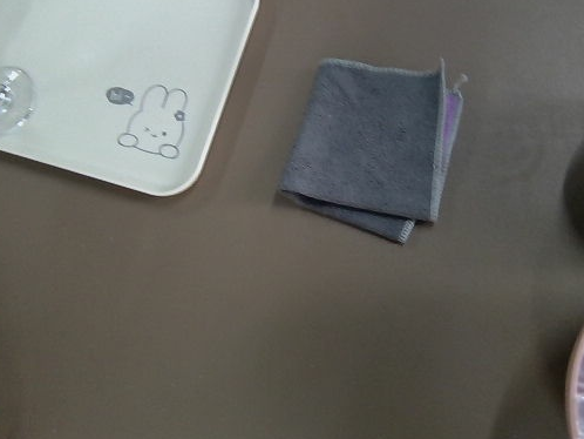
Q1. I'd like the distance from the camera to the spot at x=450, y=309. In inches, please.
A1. 15.8 in, roughly.

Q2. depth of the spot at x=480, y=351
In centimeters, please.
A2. 39.2 cm, roughly.

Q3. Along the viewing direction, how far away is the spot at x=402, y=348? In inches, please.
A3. 15.9 in, roughly.

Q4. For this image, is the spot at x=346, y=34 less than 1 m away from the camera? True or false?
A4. true

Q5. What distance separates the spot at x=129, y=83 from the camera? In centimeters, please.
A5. Roughly 49.9 cm.

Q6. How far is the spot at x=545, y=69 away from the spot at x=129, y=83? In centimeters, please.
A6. That's roughly 36.1 cm.

